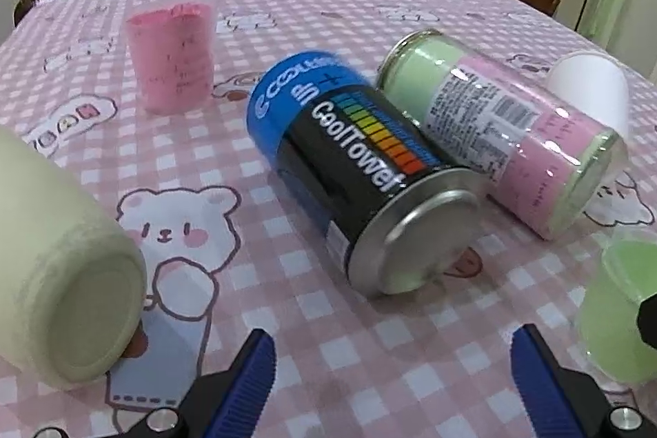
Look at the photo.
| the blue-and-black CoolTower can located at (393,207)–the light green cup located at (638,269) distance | 117 mm |
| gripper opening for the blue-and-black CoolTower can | 54 mm |
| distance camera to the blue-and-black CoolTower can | 137 mm |
